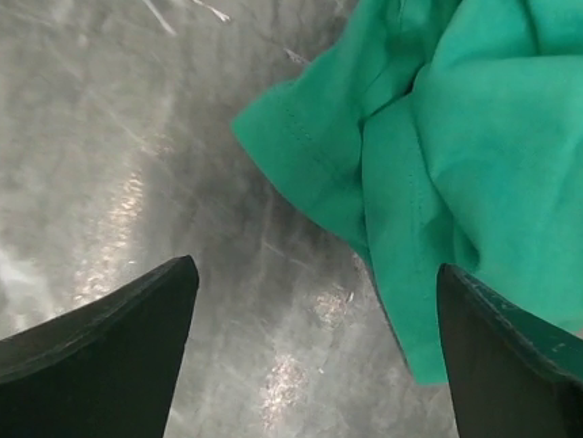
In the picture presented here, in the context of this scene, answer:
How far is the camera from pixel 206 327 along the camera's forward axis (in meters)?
0.20

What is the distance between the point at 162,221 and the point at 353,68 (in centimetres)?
8.5

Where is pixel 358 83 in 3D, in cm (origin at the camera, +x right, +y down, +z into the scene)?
(2.4, -4.7, 18.4)

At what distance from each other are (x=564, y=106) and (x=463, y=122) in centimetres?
3.1

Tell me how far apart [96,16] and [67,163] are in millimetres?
49

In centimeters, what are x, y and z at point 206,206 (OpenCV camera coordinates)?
(-3.0, -0.4, 19.1)

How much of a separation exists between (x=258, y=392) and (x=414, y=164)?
0.10 metres

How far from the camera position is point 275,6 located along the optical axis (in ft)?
0.60

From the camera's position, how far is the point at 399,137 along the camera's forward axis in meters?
0.18

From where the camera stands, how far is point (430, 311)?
0.20 m

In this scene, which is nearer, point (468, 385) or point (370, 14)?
point (468, 385)

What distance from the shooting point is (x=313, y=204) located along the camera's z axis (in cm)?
18.5

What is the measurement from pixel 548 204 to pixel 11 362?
6.05 inches

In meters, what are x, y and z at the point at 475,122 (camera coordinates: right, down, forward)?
(0.058, -0.031, 0.164)

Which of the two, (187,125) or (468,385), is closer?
(468,385)

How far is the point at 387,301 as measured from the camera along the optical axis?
0.20 m

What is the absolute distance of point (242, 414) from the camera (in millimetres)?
206

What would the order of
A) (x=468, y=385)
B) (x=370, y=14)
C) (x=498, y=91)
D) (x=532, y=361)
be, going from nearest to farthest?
(x=532, y=361) < (x=468, y=385) < (x=498, y=91) < (x=370, y=14)

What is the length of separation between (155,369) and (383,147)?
10.7cm

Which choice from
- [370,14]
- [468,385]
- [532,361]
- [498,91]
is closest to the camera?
[532,361]

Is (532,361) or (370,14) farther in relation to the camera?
(370,14)

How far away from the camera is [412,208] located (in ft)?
0.61

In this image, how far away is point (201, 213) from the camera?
0.19 m
